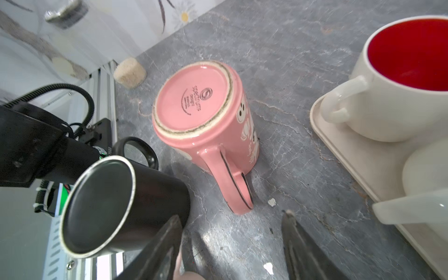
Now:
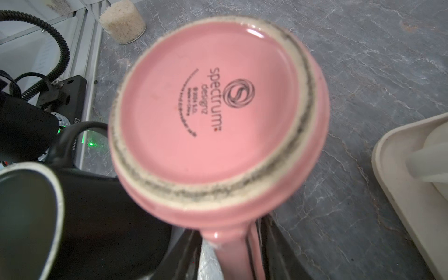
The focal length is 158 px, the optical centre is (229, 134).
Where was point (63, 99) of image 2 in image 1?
[97, 137]
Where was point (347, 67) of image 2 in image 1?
[290, 67]
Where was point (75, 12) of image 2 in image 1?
[90, 75]
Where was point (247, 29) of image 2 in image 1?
[205, 66]
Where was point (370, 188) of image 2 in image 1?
[314, 139]
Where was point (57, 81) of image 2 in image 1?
[90, 125]
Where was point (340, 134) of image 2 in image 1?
[291, 111]
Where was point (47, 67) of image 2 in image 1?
[79, 119]
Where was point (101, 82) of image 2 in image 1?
[121, 119]
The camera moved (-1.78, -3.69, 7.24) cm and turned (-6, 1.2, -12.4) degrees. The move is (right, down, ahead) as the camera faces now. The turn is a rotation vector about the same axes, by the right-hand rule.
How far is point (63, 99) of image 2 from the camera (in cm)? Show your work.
In image 1: (97, 137)
Lens distortion: small
Corrected for the turn = (97, 137) rotated by (6, -1.2, 12.4) degrees = (94, 91)
Disparity in x = 94 - 63 = 31 px
Pixels from centre = 94 - 229 = -135 px
Depth = (focal length * move right - pixels from centre * move ahead) / disparity = (158 * (-1.78) - (-135) * 7.24) / 31 = (-281.24 - (-977.4)) / 31 = 696.16 / 31 = 22.5 cm
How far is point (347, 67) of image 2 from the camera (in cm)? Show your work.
In image 1: (290, 67)
Lens distortion: small
Corrected for the turn = (290, 67) rotated by (6, -1.2, 12.4) degrees = (304, 63)
Disparity in x = 304 - 347 = -43 px
Pixels from centre = 304 - 229 = 75 px
Depth = (focal length * move right - pixels from centre * move ahead) / disparity = (158 * (-1.78) - 75 * 7.24) / (-43) = (-281.24 - 543) / (-43) = -824.24 / (-43) = 19.2 cm
